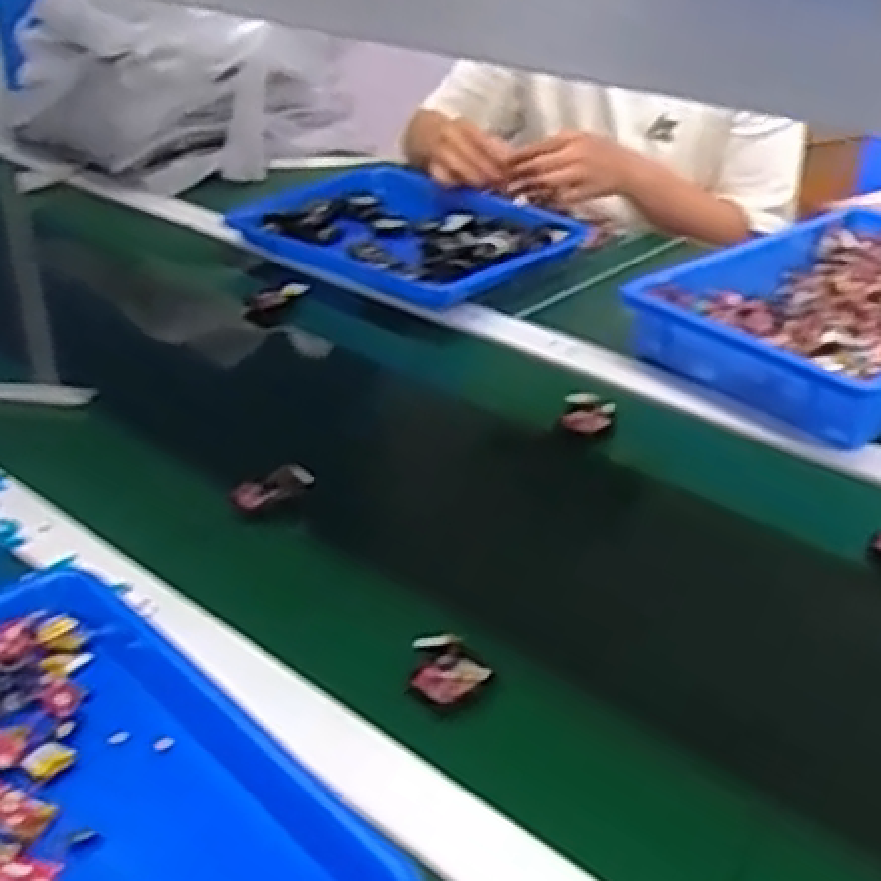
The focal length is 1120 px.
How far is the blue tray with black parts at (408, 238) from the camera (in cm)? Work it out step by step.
Edges: (227, 215), (590, 236)
Real size ≈ 37.2 cm
Size in pixels = √((590 - 227)² + (236 - 215)²) = 364 px
Depth = focal length · real size / size in pixels = 1120 · 37.2 / 364 = 114.5 cm
